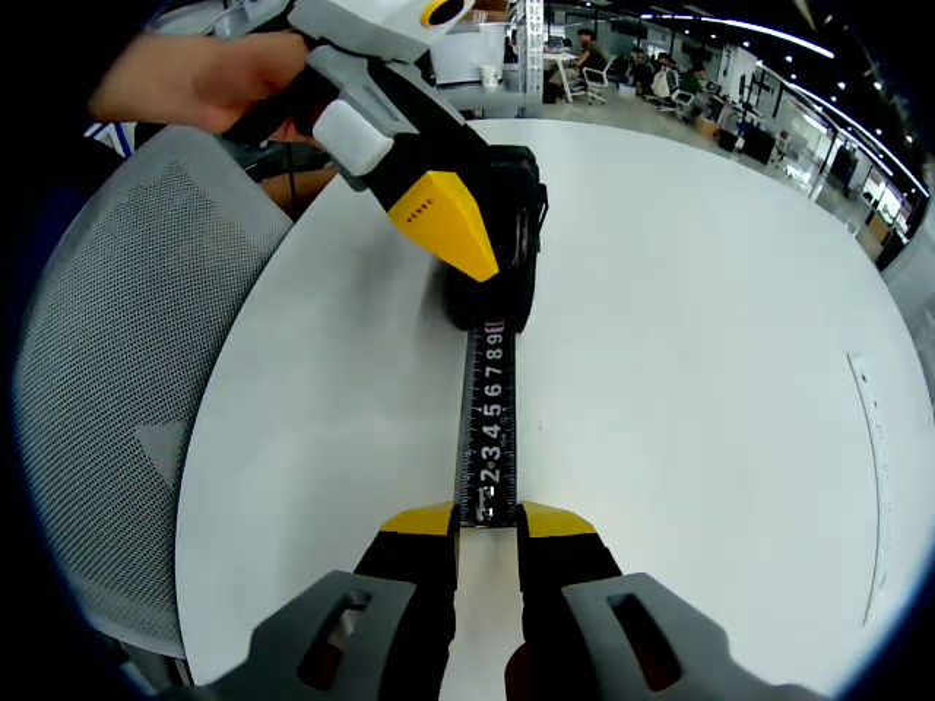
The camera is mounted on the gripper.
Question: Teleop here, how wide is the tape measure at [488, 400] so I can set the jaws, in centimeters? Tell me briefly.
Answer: The physical width of the tape measure at [488, 400] comes out to 2.3 centimeters.

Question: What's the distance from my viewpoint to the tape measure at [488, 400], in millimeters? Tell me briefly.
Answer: The distance between the lens and the tape measure at [488, 400] is 136 millimeters.

